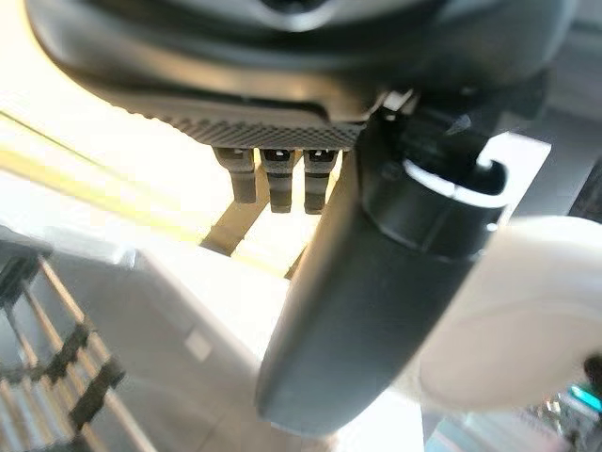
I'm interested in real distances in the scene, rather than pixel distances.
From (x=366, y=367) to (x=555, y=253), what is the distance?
22.3cm

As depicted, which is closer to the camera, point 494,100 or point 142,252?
point 494,100

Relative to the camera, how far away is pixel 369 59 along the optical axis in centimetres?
4.9

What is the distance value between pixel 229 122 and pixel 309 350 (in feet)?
0.190

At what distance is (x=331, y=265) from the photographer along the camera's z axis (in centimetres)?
5.7

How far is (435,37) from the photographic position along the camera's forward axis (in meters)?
0.046

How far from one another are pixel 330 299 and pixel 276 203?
0.337ft

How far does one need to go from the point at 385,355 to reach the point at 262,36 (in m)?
0.070

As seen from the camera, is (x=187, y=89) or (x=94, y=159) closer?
(x=187, y=89)

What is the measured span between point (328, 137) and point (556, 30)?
4.5cm

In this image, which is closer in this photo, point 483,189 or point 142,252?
point 483,189

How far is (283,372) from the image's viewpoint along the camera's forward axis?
77mm

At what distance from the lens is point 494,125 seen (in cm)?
5.6

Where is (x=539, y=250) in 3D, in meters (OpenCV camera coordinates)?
(0.172, 0.008, 0.218)

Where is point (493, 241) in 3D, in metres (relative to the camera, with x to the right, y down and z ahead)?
(0.139, 0.002, 0.221)

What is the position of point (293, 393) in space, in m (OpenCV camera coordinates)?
(-0.006, 0.043, 0.081)

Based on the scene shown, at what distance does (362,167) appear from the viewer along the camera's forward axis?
2.18 inches

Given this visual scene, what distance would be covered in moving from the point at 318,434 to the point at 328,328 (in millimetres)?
51

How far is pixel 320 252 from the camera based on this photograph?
2.38 inches

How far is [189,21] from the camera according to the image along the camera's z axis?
0.042 meters

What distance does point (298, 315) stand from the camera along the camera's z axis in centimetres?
6.7
